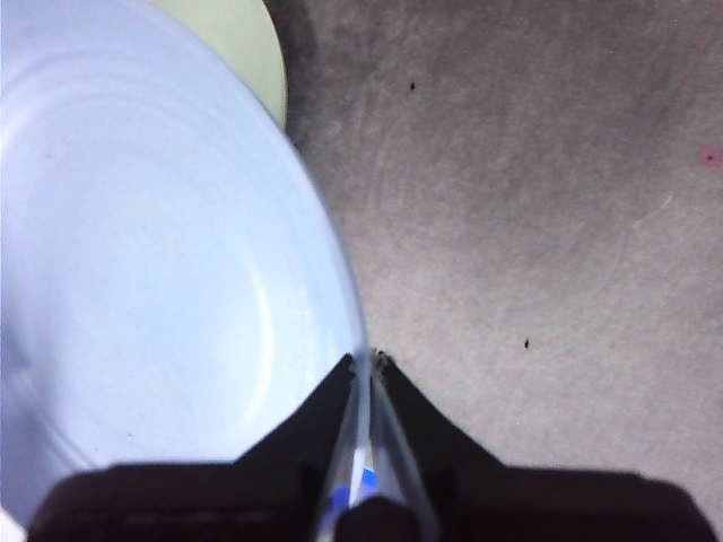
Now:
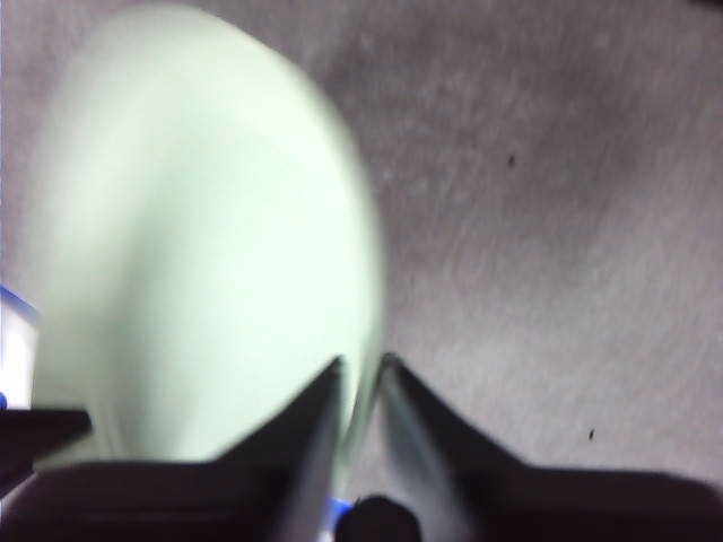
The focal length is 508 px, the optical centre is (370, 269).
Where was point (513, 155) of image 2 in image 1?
[413, 79]
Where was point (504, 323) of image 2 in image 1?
[430, 247]
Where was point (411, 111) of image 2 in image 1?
[316, 55]
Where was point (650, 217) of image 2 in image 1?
[547, 117]
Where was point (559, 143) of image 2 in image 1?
[452, 60]
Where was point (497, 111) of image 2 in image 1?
[392, 39]
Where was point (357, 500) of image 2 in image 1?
hidden
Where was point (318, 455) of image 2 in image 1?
on the gripper
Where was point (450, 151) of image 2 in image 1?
[356, 87]
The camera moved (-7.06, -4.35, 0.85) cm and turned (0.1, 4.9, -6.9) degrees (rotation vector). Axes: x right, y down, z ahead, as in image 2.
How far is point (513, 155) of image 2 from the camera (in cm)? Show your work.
In image 1: (413, 79)
Lens distortion: small
Without the rotation = (413, 79) rotated by (-0.1, -4.9, 6.9) degrees = (392, 85)
Shift in x = 392 − 513 = -121 px
Pixels from centre = 392 − 370 = 22 px
Depth = (focal length × move right − pixels from centre × move ahead) ÷ shift = (508 × (-7.06) − 22 × 0.85) ÷ (-121) = (-3586.48 − 18.7) ÷ (-121) = -3605.18 ÷ (-121) = 29.8 cm
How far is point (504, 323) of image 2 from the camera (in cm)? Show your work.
In image 1: (430, 247)
Lens distortion: small
Without the rotation = (430, 247) rotated by (-0.1, -4.9, 6.9) degrees = (389, 253)
Shift in x = 389 − 504 = -115 px
Pixels from centre = 389 − 370 = 19 px
Depth = (focal length × move right − pixels from centre × move ahead) ÷ shift = (508 × (-7.06) − 19 × 0.85) ÷ (-115) = (-3586.48 − 16.15) ÷ (-115) = -3602.63 ÷ (-115) = 31.3 cm
